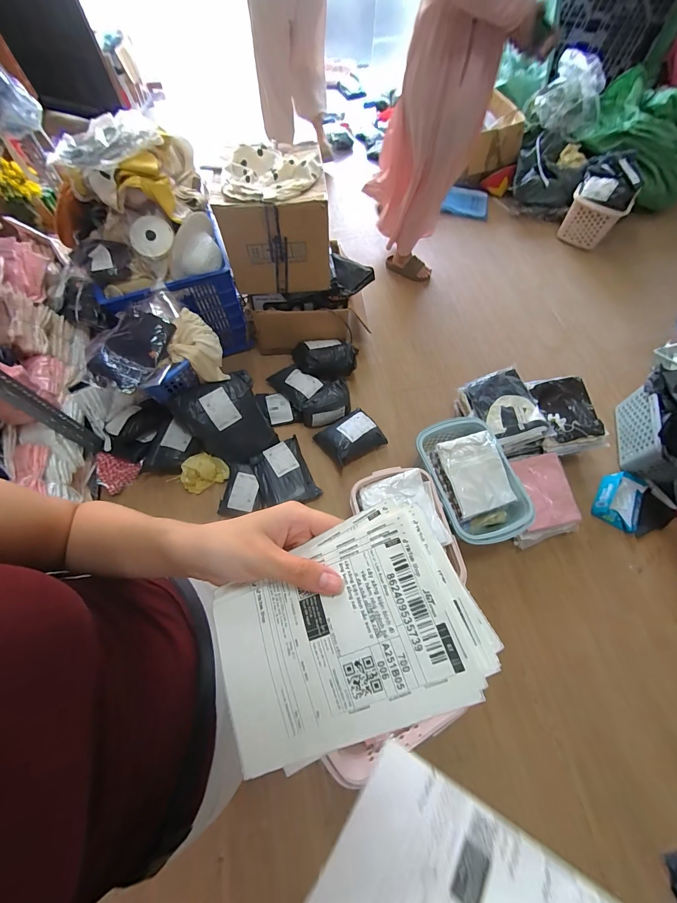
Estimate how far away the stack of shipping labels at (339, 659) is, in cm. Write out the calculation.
Opposite edges: (234, 735), (499, 639)
Physical span ≈ 18.0 cm
Span in pixels = √((499 - 234)² + (735 - 639)²) = 282 px
Focal length ≈ 330 px
Distance from the camera = focal length × physical span / span in pixels = 330 × 18.0 / 282 = 21.1 cm
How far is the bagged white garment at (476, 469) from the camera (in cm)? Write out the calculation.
Opposite edges: (463, 436), (490, 512)
Physical span ≈ 28.4 cm
Span in pixels = √((490 - 463)² + (512 - 436)²) = 81 px
Distance from the camera = focal length × physical span / span in pixels = 330 × 28.4 / 81 = 115.7 cm
